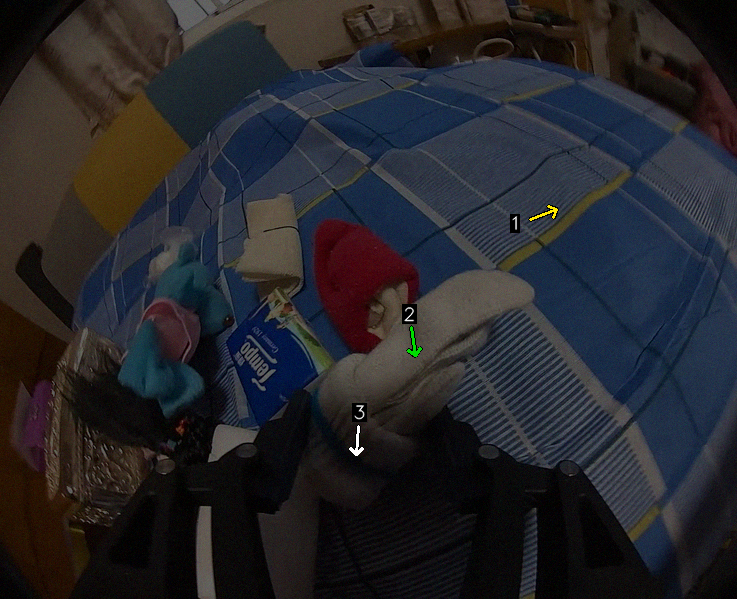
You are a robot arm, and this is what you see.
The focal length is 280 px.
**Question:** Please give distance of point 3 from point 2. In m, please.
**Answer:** 0.04

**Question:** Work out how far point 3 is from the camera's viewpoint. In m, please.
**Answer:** 0.10

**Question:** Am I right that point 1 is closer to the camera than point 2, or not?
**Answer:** no

